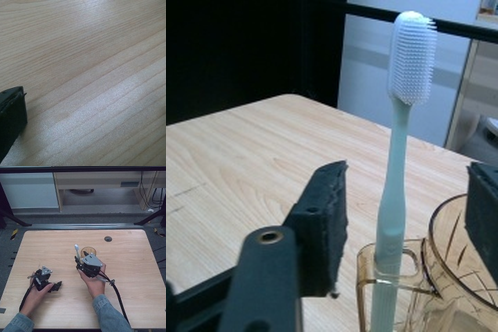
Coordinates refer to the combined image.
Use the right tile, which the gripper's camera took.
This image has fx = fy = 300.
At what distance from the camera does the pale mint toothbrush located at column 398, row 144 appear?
I'd estimate 11.3 centimetres.
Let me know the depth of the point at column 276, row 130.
Approximately 44.4 centimetres.
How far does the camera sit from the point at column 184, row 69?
130.2 centimetres from the camera.
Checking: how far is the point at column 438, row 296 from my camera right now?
12.0 centimetres from the camera.
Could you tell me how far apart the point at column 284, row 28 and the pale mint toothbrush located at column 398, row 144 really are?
Approximately 157.5 centimetres.
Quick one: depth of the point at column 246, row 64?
The point at column 246, row 64 sits about 148.2 centimetres away.
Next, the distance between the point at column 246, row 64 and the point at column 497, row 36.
Roughly 109.1 centimetres in a straight line.
